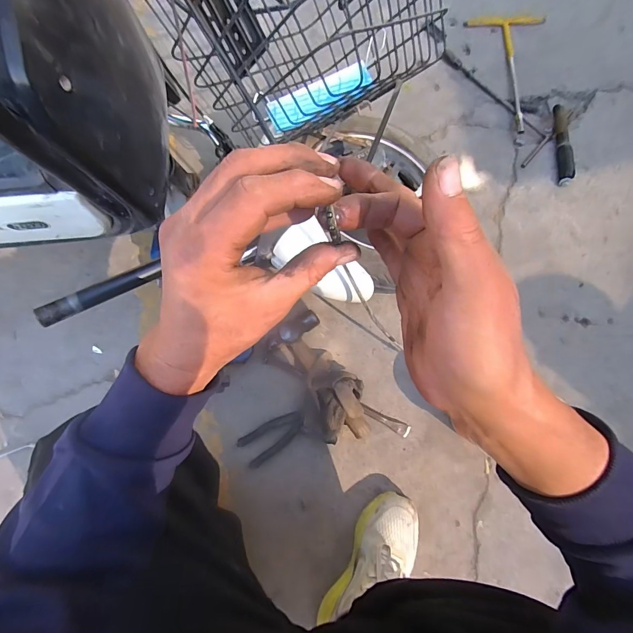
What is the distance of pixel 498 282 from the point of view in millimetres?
144

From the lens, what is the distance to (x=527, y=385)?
172 millimetres

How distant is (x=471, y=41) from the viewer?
2.522ft

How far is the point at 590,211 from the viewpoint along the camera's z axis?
701mm

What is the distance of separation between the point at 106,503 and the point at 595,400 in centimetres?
82.1

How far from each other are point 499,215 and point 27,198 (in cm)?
76.9

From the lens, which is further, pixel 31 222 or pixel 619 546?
pixel 31 222

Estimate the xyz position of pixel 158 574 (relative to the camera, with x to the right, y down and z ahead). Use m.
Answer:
(-0.146, 0.239, 0.322)

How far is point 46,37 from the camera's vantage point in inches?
9.89

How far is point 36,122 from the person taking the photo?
257 millimetres

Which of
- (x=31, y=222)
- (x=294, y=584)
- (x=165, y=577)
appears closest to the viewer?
(x=165, y=577)

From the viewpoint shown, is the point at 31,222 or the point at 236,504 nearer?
the point at 31,222

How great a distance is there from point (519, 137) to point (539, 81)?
135 millimetres

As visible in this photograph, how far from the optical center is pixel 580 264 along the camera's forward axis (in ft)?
2.300

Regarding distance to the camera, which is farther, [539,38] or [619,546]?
[539,38]

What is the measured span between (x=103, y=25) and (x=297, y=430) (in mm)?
606

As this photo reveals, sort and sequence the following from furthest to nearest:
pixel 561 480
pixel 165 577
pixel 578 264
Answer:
pixel 578 264, pixel 165 577, pixel 561 480

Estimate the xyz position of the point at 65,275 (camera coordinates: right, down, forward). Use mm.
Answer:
(-521, -85, 720)

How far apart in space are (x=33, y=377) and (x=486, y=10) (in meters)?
1.216

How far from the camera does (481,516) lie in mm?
649

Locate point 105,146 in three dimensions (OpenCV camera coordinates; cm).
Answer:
(-19.4, -15.6, 31.9)

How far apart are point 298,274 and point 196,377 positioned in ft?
0.308

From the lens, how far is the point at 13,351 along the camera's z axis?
68.7cm
